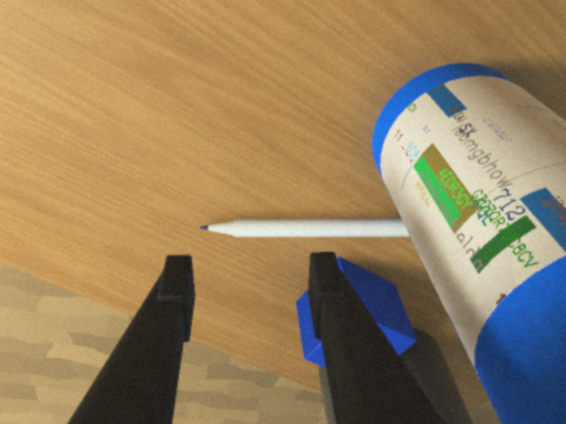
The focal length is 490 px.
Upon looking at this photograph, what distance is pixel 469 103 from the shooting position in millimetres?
166

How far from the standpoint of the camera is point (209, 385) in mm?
301

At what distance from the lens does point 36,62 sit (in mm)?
178

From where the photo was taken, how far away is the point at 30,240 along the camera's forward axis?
0.23 metres

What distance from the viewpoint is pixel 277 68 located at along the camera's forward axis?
0.616 ft

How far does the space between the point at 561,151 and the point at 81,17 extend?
16.0cm

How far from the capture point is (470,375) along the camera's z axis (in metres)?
0.31

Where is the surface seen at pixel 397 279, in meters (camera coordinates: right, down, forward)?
(0.058, 0.034, 0.260)

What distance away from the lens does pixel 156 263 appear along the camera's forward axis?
0.788 feet

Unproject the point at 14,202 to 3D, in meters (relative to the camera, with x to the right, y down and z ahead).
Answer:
(-0.119, -0.004, 0.213)

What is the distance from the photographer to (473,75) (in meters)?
0.18

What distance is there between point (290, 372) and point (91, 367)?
0.12 metres

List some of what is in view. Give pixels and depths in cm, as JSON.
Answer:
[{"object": "bottle", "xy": [540, 271], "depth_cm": 11.2}, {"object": "pen", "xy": [310, 227], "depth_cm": 22.6}]
